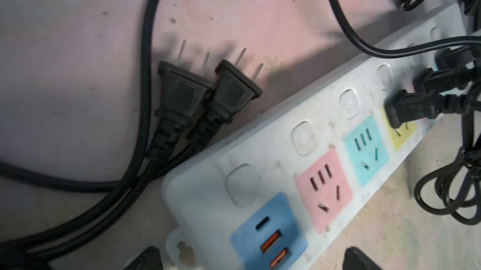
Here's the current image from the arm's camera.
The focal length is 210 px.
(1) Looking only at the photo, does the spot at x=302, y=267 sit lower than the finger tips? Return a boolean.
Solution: True
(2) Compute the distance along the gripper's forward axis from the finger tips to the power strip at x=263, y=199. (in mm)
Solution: 14
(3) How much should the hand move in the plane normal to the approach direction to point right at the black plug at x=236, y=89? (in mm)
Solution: left: 10, then up: 52
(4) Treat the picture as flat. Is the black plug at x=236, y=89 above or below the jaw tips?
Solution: Above
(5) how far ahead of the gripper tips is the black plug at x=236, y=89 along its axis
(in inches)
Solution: 2.1
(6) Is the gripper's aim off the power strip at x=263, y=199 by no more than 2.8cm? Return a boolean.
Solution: True
